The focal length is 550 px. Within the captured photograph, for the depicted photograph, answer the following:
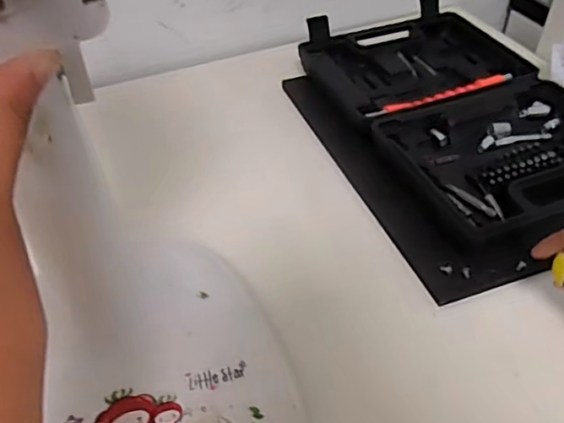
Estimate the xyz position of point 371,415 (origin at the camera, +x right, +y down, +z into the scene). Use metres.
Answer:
(0.056, 0.128, 0.331)

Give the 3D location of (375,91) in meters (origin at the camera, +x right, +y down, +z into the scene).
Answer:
(0.099, -0.124, 0.587)

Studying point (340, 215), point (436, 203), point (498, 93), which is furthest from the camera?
point (498, 93)

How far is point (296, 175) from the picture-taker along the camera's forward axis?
52.5 centimetres

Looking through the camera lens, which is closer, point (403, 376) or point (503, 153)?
point (403, 376)

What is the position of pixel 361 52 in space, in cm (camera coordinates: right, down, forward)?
(9.0, -17.6, 63.0)

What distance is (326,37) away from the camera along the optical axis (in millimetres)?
634

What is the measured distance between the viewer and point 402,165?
468 millimetres

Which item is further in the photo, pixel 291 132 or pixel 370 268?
pixel 291 132

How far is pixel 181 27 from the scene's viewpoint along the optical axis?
643mm

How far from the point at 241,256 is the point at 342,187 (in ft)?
0.42

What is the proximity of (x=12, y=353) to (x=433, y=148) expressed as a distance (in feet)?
1.48

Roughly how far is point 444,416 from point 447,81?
15.23 inches

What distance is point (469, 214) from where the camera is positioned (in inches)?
17.01

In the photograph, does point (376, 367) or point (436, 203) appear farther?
point (436, 203)

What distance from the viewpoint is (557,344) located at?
372 millimetres

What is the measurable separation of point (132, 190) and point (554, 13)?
515mm

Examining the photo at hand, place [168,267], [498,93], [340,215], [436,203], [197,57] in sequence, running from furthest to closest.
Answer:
[197,57] → [498,93] → [340,215] → [436,203] → [168,267]

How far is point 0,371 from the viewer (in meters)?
0.14

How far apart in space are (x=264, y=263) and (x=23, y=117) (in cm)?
28.3

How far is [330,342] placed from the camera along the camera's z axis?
1.221 ft

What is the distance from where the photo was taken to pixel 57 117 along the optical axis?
248mm

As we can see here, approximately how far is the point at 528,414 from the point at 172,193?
32.7 centimetres
